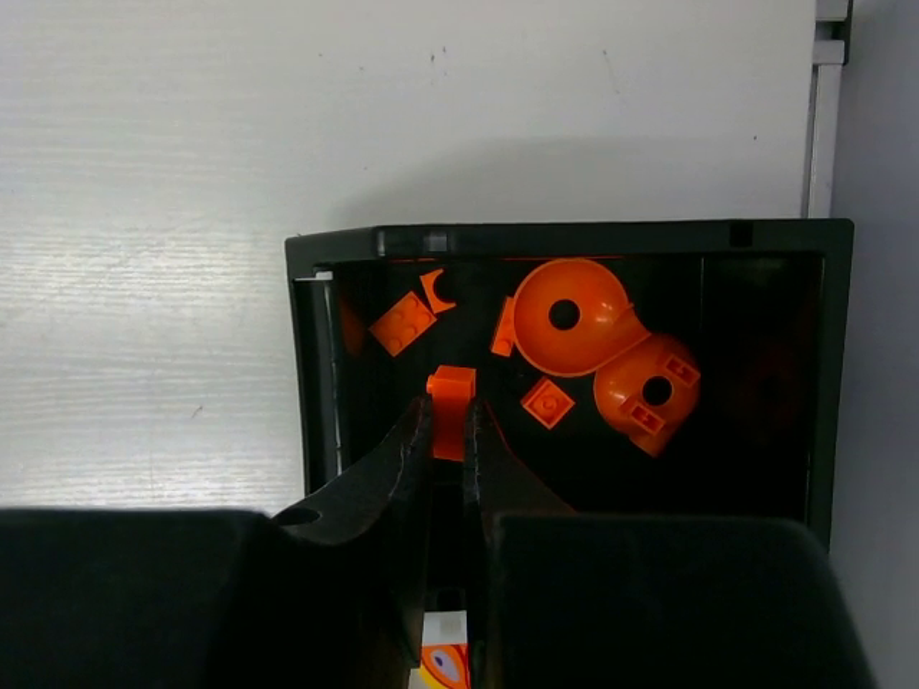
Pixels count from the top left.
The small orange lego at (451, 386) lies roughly 9 mm from the fingertips.
